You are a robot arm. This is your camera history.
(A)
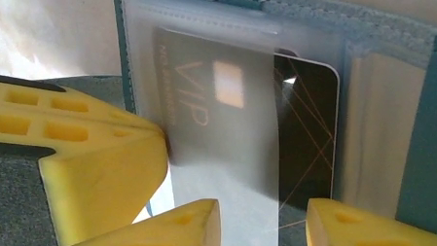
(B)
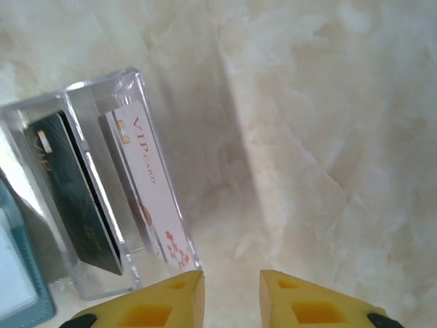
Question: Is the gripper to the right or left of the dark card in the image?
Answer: Right.

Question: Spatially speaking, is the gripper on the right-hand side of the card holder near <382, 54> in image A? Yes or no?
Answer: No.

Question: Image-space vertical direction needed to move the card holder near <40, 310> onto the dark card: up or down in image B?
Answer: Up.

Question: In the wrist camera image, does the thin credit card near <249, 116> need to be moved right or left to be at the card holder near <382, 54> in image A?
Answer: Right.

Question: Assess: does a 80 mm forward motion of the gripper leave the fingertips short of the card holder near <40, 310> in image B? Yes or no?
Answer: No.

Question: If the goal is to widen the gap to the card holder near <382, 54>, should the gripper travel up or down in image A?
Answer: Down.

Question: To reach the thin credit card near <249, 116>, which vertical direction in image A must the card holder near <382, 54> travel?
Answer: Down.

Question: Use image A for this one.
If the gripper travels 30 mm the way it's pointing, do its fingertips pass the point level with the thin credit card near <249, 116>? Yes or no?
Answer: Yes.

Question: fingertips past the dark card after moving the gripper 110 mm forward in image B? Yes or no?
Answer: Yes.

